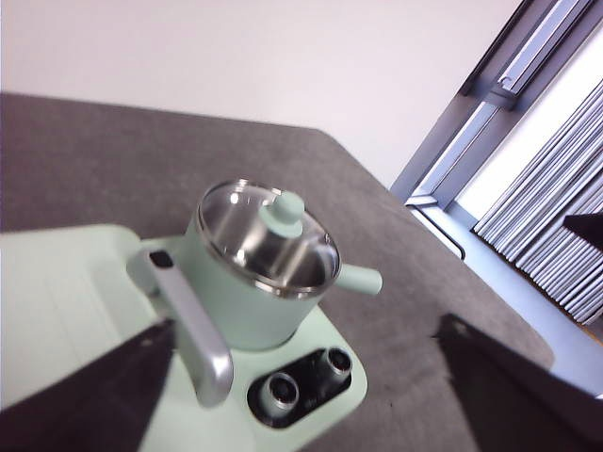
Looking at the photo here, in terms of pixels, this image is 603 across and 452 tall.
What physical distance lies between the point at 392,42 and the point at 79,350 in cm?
106.8

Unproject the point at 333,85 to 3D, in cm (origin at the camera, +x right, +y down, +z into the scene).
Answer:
(6.2, -36.1, 109.5)

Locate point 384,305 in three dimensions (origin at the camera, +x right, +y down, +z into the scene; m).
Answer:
(0.123, 0.128, 0.693)

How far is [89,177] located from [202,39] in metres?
0.346

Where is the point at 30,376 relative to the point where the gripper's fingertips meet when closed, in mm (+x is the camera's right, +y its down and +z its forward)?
(-181, 68, 154)

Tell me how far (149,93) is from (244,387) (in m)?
0.598

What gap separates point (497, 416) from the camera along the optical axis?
0.091m

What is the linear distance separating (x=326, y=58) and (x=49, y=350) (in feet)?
2.918

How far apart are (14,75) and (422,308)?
0.730 meters

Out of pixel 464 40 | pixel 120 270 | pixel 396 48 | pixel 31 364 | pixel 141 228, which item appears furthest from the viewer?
pixel 464 40

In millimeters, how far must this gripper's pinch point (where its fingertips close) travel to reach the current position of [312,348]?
354

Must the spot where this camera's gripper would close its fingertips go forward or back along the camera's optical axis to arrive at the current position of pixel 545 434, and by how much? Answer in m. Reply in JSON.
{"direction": "back", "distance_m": 0.048}

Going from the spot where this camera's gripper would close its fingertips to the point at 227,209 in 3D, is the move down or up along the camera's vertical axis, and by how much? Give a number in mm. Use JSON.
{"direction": "up", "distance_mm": 46}

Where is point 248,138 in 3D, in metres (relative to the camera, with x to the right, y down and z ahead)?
(-0.128, -0.186, 0.905)

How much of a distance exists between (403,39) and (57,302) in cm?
108.4

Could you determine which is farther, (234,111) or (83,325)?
(234,111)

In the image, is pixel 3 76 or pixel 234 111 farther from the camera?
pixel 234 111

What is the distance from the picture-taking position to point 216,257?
14.60 inches

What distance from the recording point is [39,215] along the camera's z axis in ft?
1.602

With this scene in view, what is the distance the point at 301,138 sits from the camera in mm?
1062

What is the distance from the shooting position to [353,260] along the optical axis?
750 mm

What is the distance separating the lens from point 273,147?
3.089 feet

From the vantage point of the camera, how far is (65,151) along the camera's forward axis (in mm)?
594

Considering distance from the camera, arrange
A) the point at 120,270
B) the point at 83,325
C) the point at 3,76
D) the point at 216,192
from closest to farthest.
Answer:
the point at 83,325, the point at 120,270, the point at 216,192, the point at 3,76

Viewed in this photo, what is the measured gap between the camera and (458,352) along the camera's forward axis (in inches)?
4.20

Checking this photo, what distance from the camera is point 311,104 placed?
1092 millimetres

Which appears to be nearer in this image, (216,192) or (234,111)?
(216,192)
